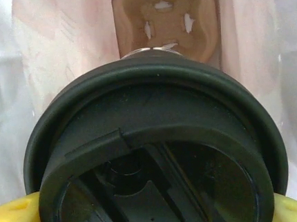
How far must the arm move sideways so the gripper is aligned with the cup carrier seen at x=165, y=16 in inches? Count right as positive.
+0.4
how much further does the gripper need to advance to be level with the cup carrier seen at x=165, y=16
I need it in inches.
10.8
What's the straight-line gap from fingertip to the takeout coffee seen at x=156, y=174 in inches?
1.0
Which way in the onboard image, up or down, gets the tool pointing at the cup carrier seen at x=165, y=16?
up
